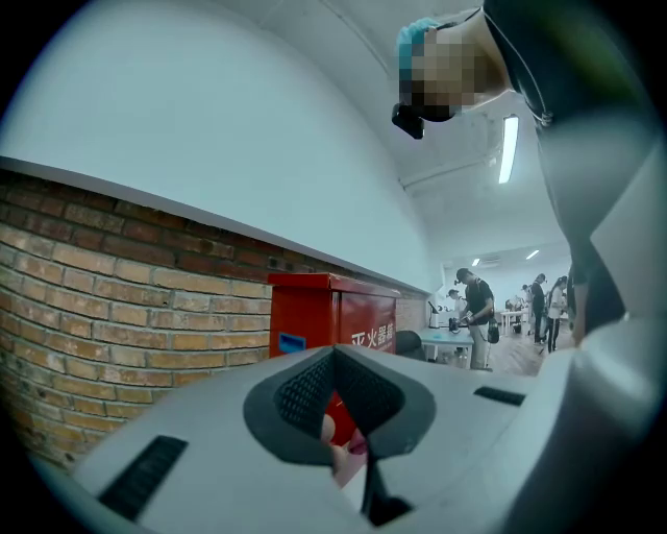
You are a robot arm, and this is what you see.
I want to know how far the box at 334,314 is from the spot at 192,209. Round it.
Answer: about 41 cm
Which is further off, the box at 334,314 or the spot at 389,176?
Answer: the spot at 389,176
Length of the straight line joining the spot at 371,194 and the spot at 310,141? Round it.
Answer: about 58 cm
Given the spot at 371,194 and the spot at 212,231, return the one farther from the camera.
Answer: the spot at 371,194
For the log: distance between the spot at 225,211 and the spot at 345,284? Round it.
Answer: about 36 cm
